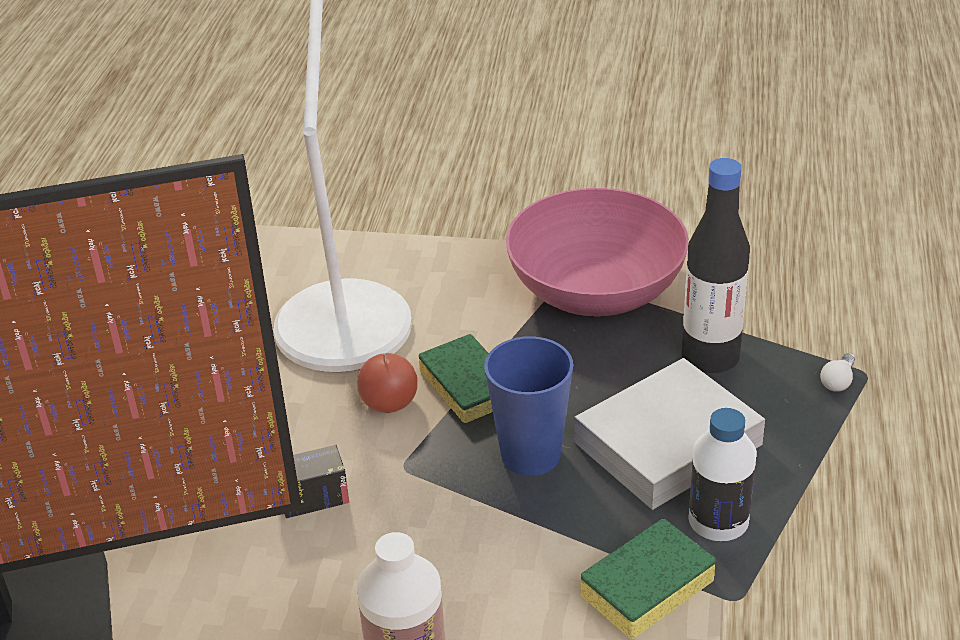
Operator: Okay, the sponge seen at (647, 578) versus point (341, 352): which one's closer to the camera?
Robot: the sponge seen at (647, 578)
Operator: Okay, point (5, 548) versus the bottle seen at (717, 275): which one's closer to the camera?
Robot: point (5, 548)
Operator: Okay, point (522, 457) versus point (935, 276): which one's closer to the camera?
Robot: point (522, 457)
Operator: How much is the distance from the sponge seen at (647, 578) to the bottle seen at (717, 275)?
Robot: 0.32 metres
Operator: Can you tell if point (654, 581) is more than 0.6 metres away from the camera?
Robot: yes
